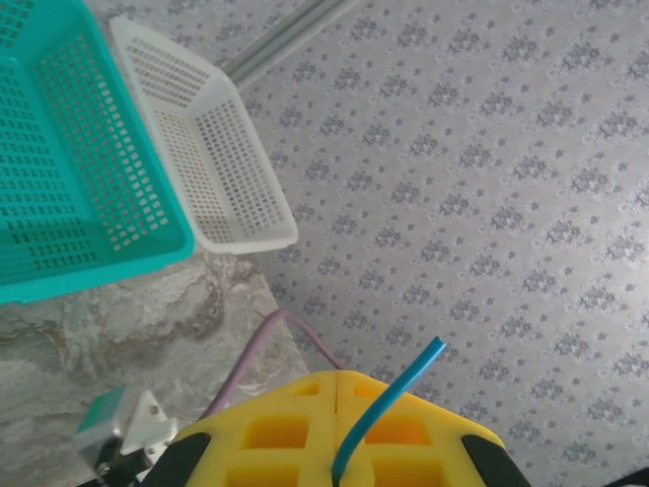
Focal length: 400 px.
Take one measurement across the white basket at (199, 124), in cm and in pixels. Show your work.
True span ≈ 35.4 cm
Edges: (161, 35), (255, 251)
Span in the image = √((255 − 161)² + (251 − 35)²) = 236 px
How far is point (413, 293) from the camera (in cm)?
72.5
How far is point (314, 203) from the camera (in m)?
0.770
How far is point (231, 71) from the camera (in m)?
0.766
